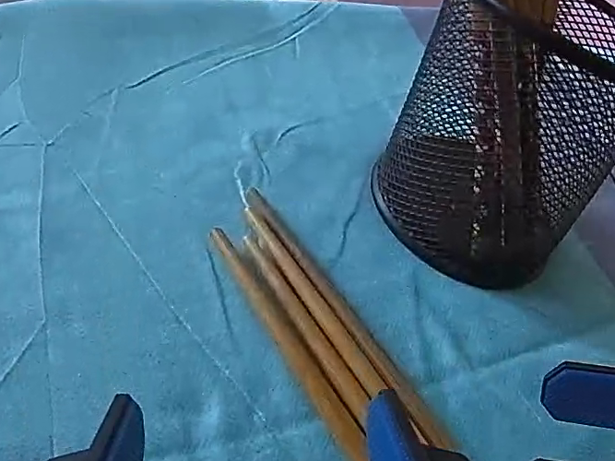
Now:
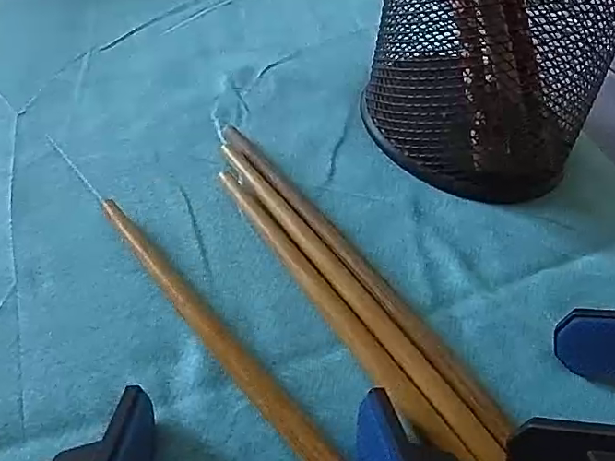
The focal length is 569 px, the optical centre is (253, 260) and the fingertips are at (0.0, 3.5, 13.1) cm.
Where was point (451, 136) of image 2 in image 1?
[453, 222]
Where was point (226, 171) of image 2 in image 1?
[248, 233]
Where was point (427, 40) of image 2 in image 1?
[445, 129]
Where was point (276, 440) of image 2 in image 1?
out of view
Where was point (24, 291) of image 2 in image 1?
[54, 329]
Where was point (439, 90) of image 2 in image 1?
[447, 177]
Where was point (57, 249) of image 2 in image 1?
[87, 291]
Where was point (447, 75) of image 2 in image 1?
[457, 164]
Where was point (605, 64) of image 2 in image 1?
[602, 176]
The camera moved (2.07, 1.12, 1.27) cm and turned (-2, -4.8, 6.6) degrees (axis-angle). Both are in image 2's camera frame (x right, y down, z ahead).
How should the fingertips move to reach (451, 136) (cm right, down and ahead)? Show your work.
Same point in image 1: (453, 222)
Lens distortion: large, but it mostly cancels out here
Corrected for the turn = (453, 222) rotated by (2, 4.8, -6.6) degrees = (502, 174)
Disparity in x = 502 - 451 = 51 px
Pixels from centre = 502 - 253 = 249 px
Depth = (focal length * move right - pixels from centre * move ahead) / disparity = (569 * 2.07 - 249 * 1.27) / 51 = (1177.83 - 316.23) / 51 = 861.6 / 51 = 16.9 cm
Right of the camera ~ 6.2 cm
Down from the camera ~ -3.9 cm
Offset = (right, down, depth) - fingertips = (6.2, -3.9, 16.9) - (0.0, 3.5, 13.1) = (6.2, -7.4, 3.8) cm
Is that point where the fingertips would close? no
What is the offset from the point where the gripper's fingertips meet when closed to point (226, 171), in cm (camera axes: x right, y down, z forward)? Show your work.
Same point in image 1: (248, 233)
Lens distortion: small
Corrected for the turn = (248, 233) rotated by (2, 4.8, -6.6) degrees = (291, 211)
Disparity in x = 291 - 226 = 65 px
Pixels from centre = 291 - 253 = 38 px
Depth = (focal length * move right - pixels from centre * move ahead) / disparity = (569 * 2.07 - 38 * 1.27) / 65 = (1177.83 - 48.26) / 65 = 1129.57 / 65 = 17.4 cm
Right of the camera = (x - centre x) * depth / focal length = (226 - 253) * 17.4 / 569 = -0.8 cm
Down from the camera = (y - centre y) * depth / focal length = (171 - 260) * 17.4 / 569 = -2.7 cm
Offset = (right, down, depth) - fingertips = (-0.8, -2.7, 17.4) - (0.0, 3.5, 13.1) = (-0.8, -6.2, 4.3) cm
Is that point where the fingertips would close? no
